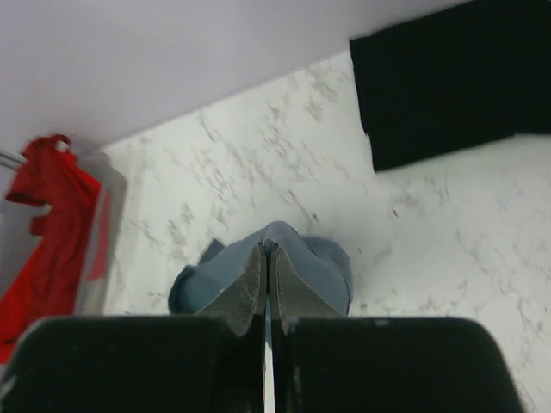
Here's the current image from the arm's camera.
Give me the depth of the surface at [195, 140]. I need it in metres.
Approximately 0.735 m.

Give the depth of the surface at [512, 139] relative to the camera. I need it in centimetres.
49.0 cm, roughly.

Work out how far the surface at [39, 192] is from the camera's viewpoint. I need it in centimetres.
Maybe 75.2 cm.

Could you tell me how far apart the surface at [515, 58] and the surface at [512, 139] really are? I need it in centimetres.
Close to 11.2 cm.

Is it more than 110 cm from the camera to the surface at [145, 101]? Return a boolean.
false

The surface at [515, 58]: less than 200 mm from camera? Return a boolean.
false

